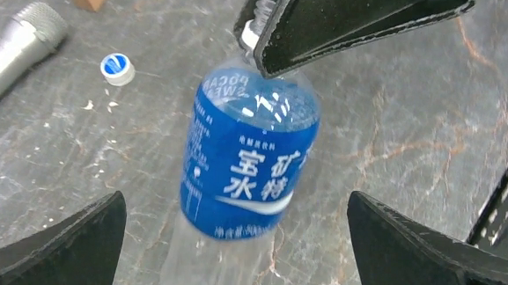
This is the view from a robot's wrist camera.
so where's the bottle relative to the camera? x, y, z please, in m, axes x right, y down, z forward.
0.006, -0.016, 0.158

